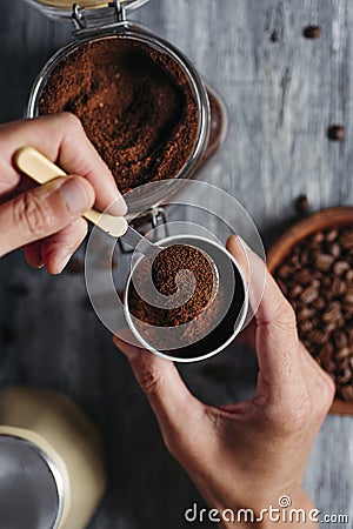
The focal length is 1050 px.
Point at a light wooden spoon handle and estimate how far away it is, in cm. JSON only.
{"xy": [53, 173], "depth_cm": 53.3}
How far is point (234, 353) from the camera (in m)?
0.680
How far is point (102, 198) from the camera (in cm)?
57.0
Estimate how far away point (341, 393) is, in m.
0.655
